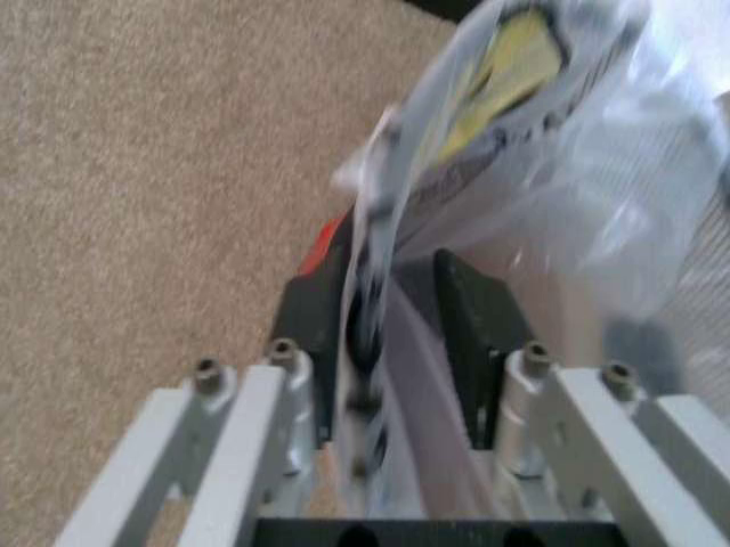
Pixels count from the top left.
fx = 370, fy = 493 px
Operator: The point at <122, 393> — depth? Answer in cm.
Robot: 30 centimeters
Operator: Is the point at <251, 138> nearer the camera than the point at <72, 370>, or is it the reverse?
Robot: the point at <72, 370>
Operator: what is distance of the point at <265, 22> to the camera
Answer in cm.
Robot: 37 centimeters
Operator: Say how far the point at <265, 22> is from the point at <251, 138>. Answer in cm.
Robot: 9 centimeters
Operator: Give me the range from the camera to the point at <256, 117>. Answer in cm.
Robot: 36 centimeters
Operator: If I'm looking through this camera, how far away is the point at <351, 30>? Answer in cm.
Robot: 41 centimeters
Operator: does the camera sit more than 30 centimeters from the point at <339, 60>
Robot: yes
